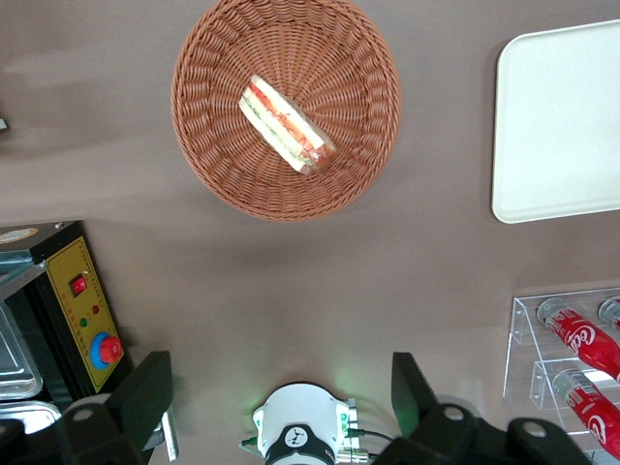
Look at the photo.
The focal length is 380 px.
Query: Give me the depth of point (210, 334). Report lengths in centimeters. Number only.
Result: 67.3
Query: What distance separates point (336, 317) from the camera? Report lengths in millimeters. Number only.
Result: 660
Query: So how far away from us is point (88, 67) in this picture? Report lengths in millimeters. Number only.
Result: 506
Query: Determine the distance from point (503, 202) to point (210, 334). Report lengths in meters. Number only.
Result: 0.539
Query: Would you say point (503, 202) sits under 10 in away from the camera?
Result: No.
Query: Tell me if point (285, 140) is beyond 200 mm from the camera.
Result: Yes.
